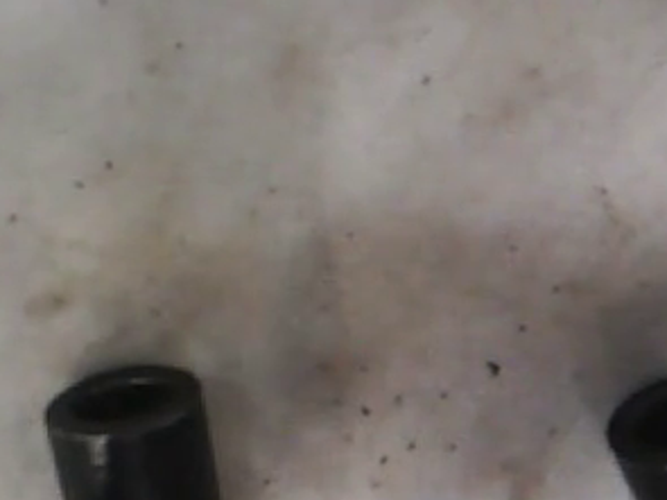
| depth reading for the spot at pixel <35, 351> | 5 inches |
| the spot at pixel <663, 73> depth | 5 inches |
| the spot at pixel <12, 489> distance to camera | 5 inches |
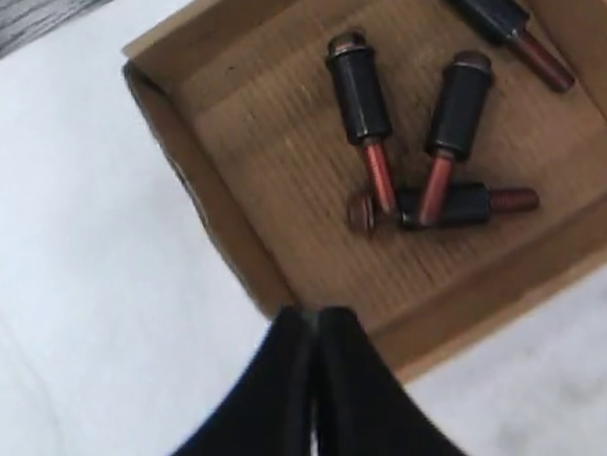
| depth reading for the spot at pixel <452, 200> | 10 inches |
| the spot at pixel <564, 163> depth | 10 inches |
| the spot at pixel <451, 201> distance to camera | 10 inches |
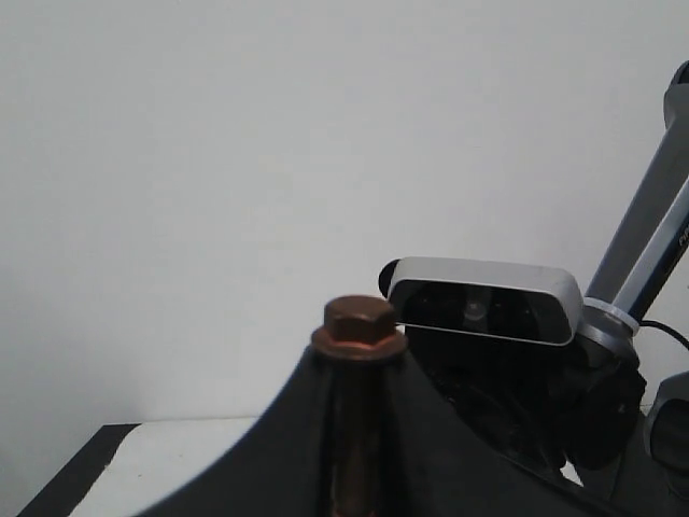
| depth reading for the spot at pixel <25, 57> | 24 inches |
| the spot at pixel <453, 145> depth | 25 inches |
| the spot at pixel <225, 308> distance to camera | 28 inches |
